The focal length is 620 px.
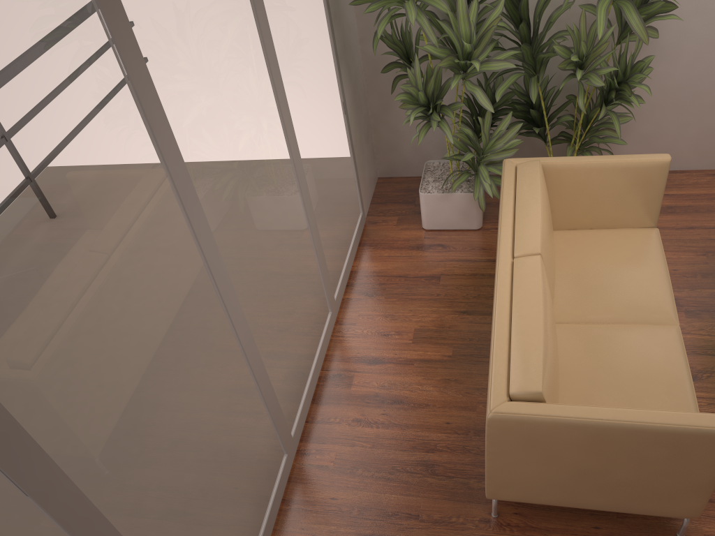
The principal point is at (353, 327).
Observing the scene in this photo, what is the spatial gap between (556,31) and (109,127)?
3286 millimetres

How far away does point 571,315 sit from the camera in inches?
122

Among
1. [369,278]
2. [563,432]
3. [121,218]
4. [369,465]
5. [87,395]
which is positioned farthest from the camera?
[369,278]

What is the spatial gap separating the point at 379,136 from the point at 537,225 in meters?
2.14

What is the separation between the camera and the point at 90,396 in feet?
5.34

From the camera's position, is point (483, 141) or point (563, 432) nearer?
point (563, 432)

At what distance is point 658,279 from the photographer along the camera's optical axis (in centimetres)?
314

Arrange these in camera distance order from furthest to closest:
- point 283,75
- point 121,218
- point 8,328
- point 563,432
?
point 283,75, point 563,432, point 121,218, point 8,328

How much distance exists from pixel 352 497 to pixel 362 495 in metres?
0.05

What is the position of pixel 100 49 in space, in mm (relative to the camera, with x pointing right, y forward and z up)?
(-662, 1619, 731)

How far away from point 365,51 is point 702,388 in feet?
9.88

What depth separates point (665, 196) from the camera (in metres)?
4.26

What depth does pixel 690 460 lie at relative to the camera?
7.34ft

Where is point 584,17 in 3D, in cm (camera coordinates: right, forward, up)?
(116, 308, 155)

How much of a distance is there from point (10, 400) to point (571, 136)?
3.76m

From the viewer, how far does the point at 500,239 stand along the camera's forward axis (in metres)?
2.97

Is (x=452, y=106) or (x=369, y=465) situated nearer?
(x=369, y=465)

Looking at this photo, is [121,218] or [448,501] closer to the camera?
[121,218]

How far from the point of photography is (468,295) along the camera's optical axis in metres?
3.88

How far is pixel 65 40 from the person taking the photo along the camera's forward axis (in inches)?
58.8

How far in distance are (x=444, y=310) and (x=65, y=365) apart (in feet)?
8.63

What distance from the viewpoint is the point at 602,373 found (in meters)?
2.80

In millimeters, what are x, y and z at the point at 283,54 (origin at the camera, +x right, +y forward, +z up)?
(-322, 2876, 1275)
